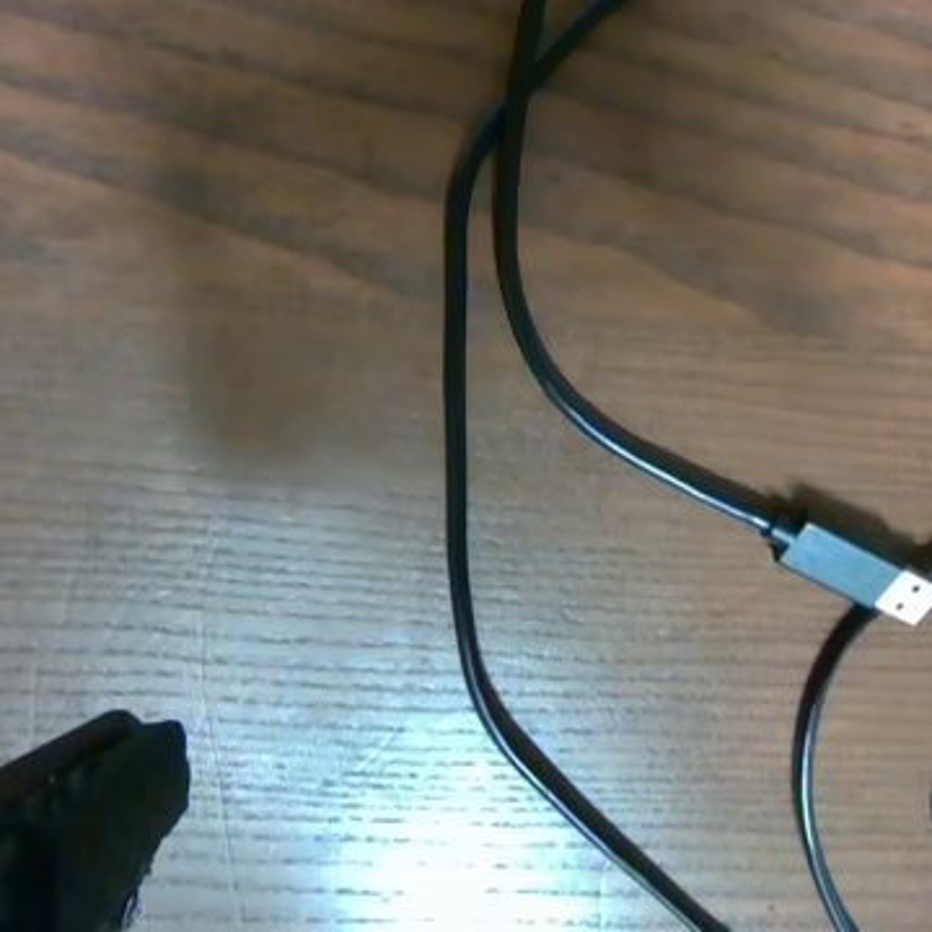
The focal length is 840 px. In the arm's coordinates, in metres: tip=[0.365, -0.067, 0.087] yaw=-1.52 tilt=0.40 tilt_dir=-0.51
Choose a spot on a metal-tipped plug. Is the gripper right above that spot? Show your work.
Metal-tipped plug: pixel (871, 576)
Spot straight below the gripper: (466, 570)
Error right in the picture: about 0.094 m
Error up in the picture: about -0.003 m
Picture right, in the arm's axes = (cos(yaw), sin(yaw)) = (cos(-1.52), sin(-1.52)) = (0.051, -0.999)
Picture up, in the arm's axes = (-sin(yaw), cos(yaw)) = (0.999, 0.051)
Move = error right * picture right + error up * picture up = 0.094 * (0.051, -0.999) + (-0.003) * (0.999, 0.051) = (0.002, -0.094) m
New position = tip + move = (0.365, -0.067) + (0.002, -0.094) = (0.367, -0.161) m
Distance to move = sqrt(0.002^2 + (-0.094)^2) = 0.094 m
Lined up (within 0.02 m)? 0.094 >= 0.02, so no
